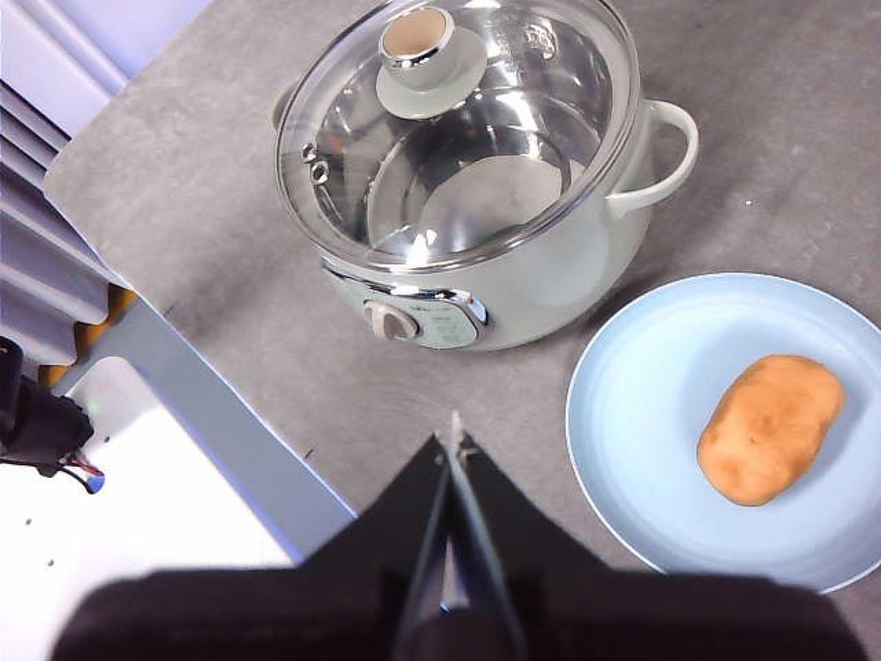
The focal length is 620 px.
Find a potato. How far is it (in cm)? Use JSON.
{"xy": [766, 430], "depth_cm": 33.4}
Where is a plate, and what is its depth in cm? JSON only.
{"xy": [653, 375], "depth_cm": 41.6}
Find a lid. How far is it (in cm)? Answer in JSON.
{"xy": [465, 161], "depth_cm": 51.6}
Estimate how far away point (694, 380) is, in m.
0.408
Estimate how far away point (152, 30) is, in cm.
135.5
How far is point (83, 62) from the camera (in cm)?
129.9
